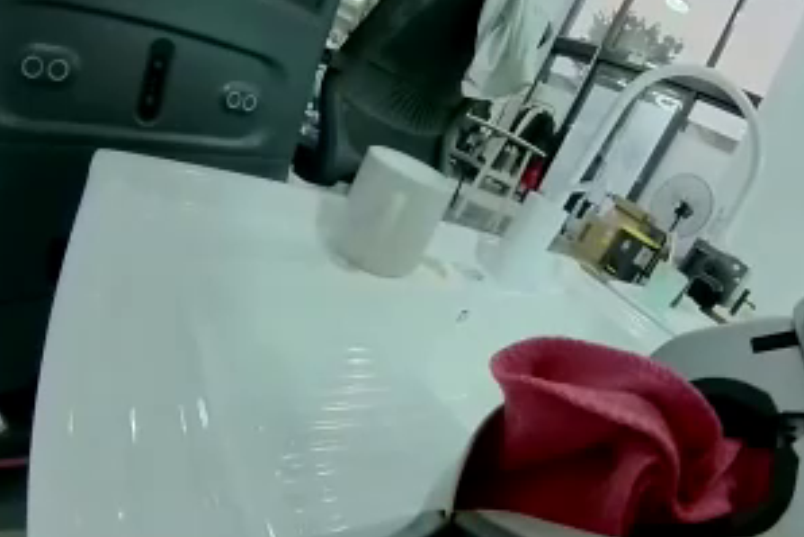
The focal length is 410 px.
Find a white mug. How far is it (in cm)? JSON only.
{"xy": [395, 206], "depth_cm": 32.4}
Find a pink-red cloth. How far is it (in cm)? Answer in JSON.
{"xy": [670, 470], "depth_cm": 10.7}
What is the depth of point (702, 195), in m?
3.848
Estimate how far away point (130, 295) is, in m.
0.176
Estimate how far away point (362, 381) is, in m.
0.238
